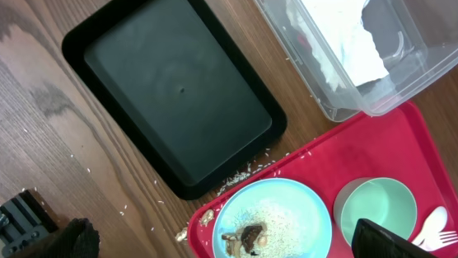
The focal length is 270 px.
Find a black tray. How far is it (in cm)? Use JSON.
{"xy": [156, 58], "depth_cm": 38.9}
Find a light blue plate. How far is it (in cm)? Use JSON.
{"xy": [287, 192], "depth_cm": 41.7}
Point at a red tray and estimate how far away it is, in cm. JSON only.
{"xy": [379, 146], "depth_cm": 43.3}
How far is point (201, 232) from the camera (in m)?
0.42
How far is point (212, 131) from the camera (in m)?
0.41
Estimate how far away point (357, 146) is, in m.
0.43
